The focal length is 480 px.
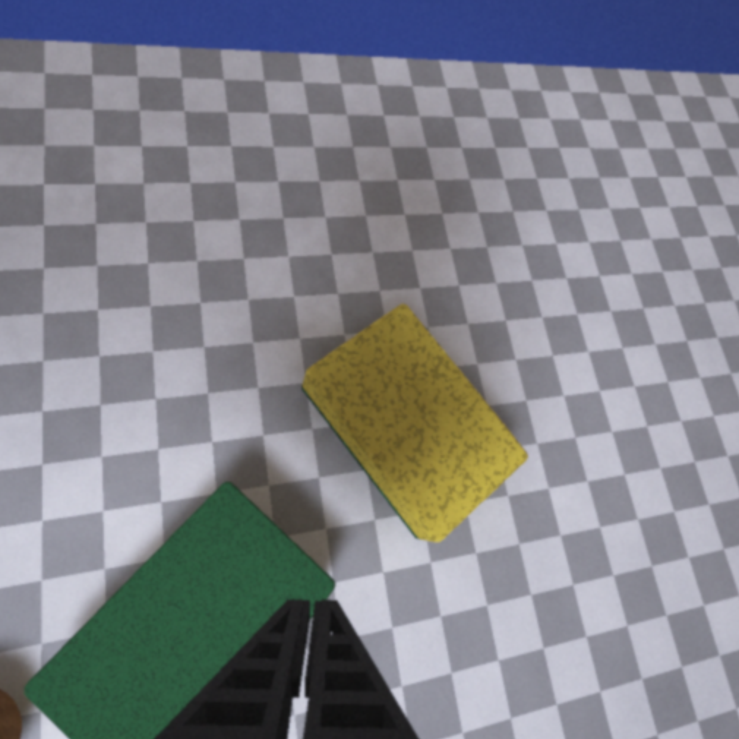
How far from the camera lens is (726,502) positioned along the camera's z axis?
11.93 inches

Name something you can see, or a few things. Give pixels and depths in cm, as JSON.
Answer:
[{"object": "sponge", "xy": [173, 628], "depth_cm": 19.3}]

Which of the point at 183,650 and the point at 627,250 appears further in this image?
the point at 627,250

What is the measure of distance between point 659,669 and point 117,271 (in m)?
0.368

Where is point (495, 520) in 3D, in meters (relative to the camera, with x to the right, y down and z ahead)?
(0.070, 0.084, 0.269)

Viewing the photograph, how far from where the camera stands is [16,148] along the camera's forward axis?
27.1 cm

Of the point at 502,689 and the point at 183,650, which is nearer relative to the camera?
the point at 183,650

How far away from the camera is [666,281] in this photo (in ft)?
1.128

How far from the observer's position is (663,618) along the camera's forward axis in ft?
0.896

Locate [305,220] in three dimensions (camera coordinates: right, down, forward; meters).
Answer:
(-0.040, -0.093, 0.297)

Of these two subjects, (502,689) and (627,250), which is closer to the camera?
(502,689)

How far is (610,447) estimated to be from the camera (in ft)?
0.974

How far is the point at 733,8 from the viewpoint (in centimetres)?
182.3

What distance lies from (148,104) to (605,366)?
13.09 inches

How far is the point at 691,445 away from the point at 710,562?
7.0 cm

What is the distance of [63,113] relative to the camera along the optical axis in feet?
0.929

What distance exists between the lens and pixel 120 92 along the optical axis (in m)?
0.295

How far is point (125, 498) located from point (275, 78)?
280 mm
